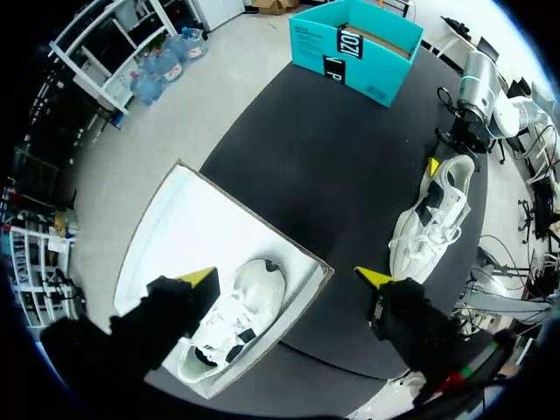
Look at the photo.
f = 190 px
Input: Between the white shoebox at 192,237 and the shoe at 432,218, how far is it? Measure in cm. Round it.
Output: 45
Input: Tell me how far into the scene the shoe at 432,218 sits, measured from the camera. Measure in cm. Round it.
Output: 24
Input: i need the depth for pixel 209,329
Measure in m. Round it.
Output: 0.22
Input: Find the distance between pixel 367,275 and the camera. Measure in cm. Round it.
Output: 9
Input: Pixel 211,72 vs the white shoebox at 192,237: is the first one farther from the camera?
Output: Yes.
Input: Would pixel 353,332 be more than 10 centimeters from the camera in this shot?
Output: Yes.
